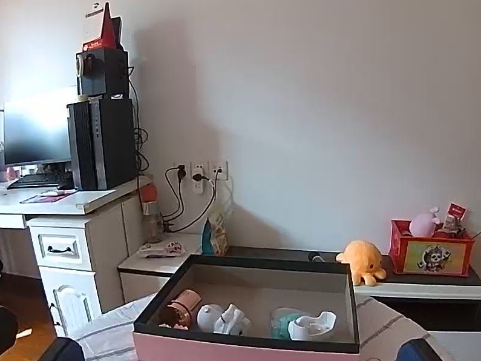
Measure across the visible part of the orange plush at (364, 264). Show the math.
Actual size ≈ 19.1 cm
Endpoints: (348, 243), (379, 283)
Apparent size = √((379 - 348)² + (283 - 243)²) = 51 px
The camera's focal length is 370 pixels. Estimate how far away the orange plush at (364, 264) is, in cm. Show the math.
Depth = focal length × actual size / apparent size = 370 × 19.1 / 51 = 138.6 cm
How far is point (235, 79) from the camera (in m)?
1.51
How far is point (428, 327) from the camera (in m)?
1.23
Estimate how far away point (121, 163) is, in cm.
151.6
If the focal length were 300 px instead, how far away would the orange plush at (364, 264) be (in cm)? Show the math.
Depth = focal length × actual size / apparent size = 300 × 19.1 / 51 = 112.4 cm
